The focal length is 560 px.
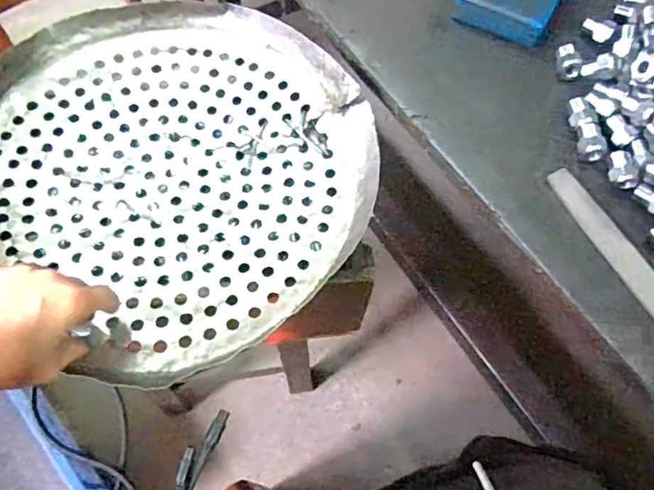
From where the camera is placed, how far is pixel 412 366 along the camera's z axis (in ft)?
3.23

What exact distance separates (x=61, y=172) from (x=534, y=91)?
1.483ft

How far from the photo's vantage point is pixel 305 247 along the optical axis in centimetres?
49.4

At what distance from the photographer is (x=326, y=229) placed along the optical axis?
49.9 centimetres

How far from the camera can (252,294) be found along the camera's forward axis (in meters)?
0.47

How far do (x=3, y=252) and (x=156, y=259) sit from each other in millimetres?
129

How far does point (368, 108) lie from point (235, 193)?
14.9 cm

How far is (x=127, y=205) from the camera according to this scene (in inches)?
20.55

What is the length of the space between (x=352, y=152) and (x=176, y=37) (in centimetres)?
23.6

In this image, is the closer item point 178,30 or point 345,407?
point 178,30

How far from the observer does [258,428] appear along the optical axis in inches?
37.29

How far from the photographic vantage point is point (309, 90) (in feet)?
1.81

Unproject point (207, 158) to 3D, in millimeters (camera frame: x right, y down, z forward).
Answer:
(-118, -85, 552)

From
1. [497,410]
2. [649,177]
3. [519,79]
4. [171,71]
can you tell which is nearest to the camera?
[649,177]

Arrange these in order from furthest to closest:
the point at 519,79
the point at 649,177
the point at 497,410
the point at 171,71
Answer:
the point at 497,410 > the point at 171,71 > the point at 519,79 > the point at 649,177

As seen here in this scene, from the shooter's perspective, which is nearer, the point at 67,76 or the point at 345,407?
the point at 67,76

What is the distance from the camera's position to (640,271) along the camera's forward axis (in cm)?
43.5

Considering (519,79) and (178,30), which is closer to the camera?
(519,79)

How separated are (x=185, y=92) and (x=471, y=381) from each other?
0.66 meters

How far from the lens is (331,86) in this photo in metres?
0.54

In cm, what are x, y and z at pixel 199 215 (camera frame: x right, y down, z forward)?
(-11.9, -2.7, 52.0)

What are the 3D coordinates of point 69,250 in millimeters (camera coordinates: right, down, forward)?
(-228, 5, 492)

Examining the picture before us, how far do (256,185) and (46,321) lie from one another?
9.29 inches
